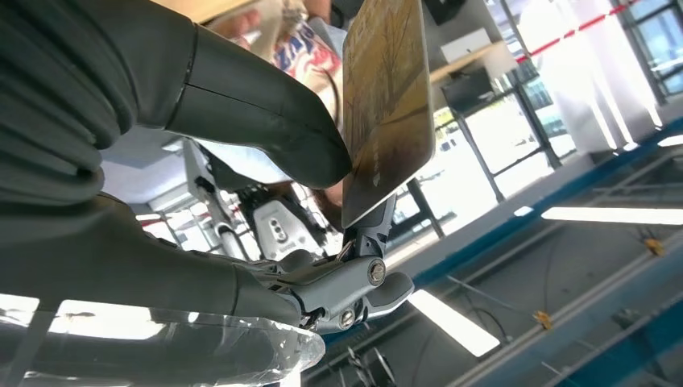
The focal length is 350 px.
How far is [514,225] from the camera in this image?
3969 millimetres

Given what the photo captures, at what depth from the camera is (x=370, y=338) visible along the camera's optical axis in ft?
13.109

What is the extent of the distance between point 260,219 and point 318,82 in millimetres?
1070

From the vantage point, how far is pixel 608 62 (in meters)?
4.147

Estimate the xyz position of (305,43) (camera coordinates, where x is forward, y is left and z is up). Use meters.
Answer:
(0.824, 0.084, 0.370)

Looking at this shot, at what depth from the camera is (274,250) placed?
177.6 centimetres

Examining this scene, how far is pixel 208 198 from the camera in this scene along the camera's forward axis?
185.5 cm

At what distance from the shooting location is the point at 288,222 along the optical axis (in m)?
1.786

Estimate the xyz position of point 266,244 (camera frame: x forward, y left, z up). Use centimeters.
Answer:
(178.3, 38.0, -23.8)

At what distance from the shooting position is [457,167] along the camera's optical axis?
497.6 cm

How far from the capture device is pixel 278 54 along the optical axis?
0.788 meters

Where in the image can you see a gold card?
(386, 105)
